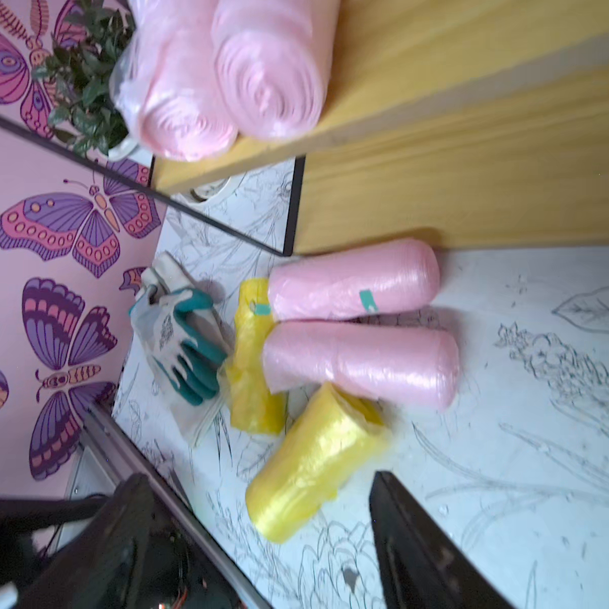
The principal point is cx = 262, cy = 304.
Relative to the camera, where is the glove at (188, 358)? Axes are x forward, y right, z down; units are centimetres.
Answer: [40.1, -8.3, 6.5]
